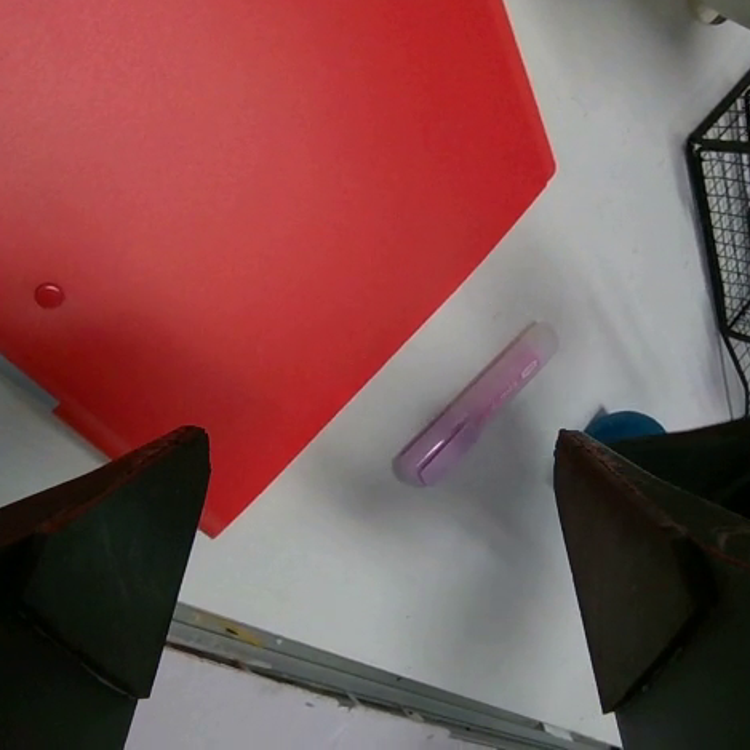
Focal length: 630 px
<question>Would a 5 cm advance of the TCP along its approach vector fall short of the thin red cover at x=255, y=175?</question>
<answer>Yes</answer>
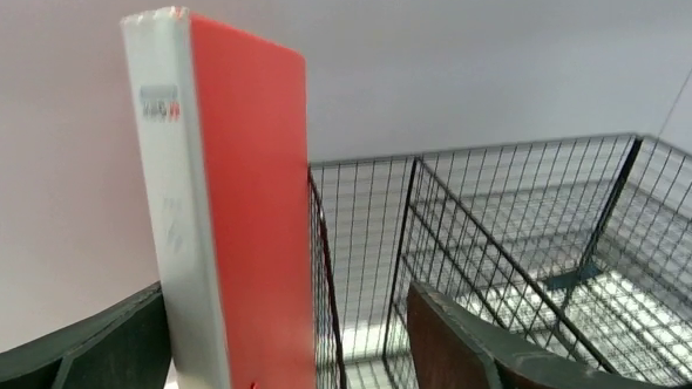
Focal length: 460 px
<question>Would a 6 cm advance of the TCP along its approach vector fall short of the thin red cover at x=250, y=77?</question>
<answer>No</answer>
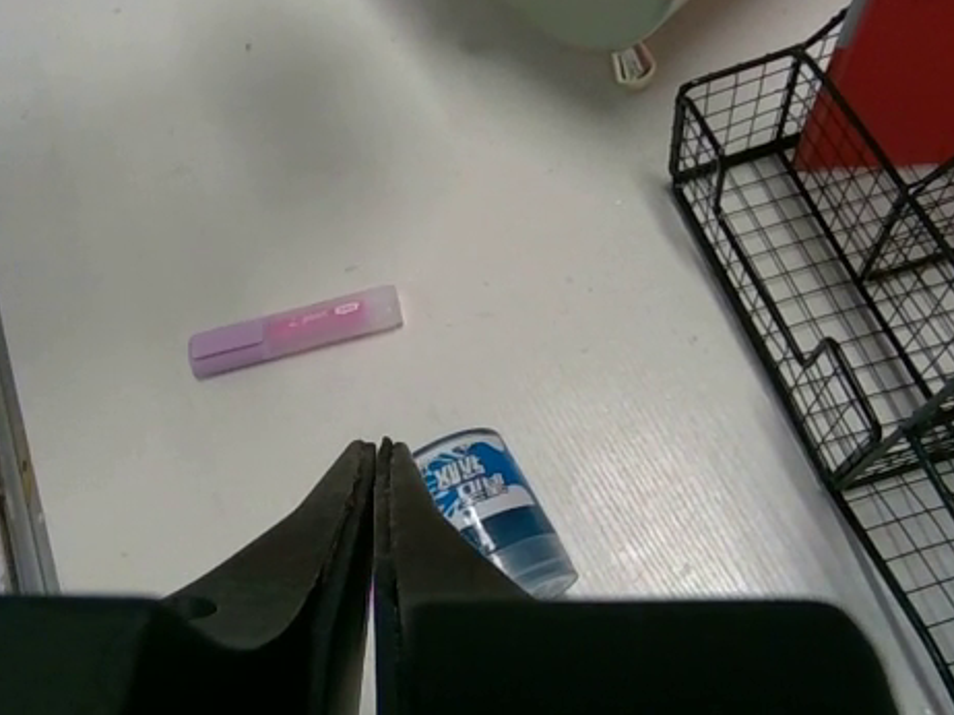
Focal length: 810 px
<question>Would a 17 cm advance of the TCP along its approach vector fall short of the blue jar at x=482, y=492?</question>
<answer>No</answer>
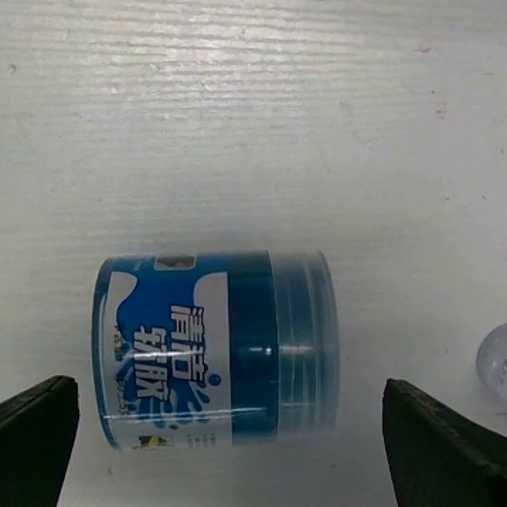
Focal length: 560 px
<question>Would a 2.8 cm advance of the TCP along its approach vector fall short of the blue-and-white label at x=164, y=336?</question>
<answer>No</answer>
